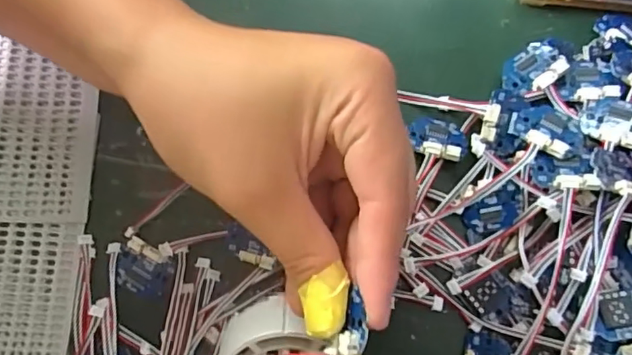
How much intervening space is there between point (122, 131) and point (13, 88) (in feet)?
0.186

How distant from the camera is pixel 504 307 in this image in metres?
0.238

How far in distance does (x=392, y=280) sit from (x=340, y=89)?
6.0 centimetres

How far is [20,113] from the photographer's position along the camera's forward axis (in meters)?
0.271

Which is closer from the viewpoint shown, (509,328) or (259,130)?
(259,130)

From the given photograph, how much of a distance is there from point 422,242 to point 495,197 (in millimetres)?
39

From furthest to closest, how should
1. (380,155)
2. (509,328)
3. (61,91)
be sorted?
(61,91) > (509,328) > (380,155)

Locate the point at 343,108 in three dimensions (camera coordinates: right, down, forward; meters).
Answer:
(0.008, -0.020, 0.159)

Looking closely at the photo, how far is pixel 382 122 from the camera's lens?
159mm

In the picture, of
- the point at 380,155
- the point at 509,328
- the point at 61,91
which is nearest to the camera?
the point at 380,155

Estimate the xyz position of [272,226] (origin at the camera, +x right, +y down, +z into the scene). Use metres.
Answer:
(-0.013, 0.015, 0.169)

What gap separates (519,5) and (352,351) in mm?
209

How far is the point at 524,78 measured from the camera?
0.835 feet

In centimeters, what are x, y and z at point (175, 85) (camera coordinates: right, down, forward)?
(-4.3, -2.9, 16.9)

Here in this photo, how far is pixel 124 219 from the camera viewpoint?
0.257 m

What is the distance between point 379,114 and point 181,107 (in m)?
0.061

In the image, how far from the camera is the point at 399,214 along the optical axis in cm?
16.0

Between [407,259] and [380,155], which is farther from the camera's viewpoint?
[407,259]

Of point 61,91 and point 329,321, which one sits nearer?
point 329,321

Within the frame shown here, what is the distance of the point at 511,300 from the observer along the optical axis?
0.778 feet

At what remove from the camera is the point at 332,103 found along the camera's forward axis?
15.9cm

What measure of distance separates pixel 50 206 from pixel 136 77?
0.118 metres

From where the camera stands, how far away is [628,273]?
239 mm
